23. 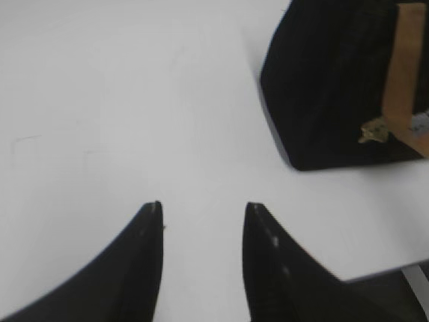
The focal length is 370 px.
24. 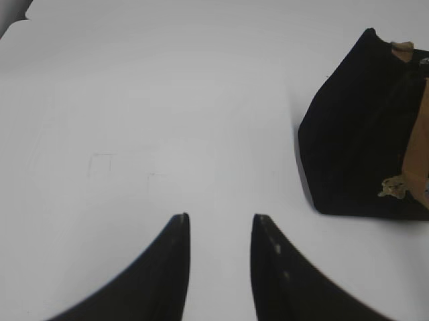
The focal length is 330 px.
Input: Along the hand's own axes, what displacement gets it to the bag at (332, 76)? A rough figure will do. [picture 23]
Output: 119 mm right, then 2 mm up, then 234 mm forward.
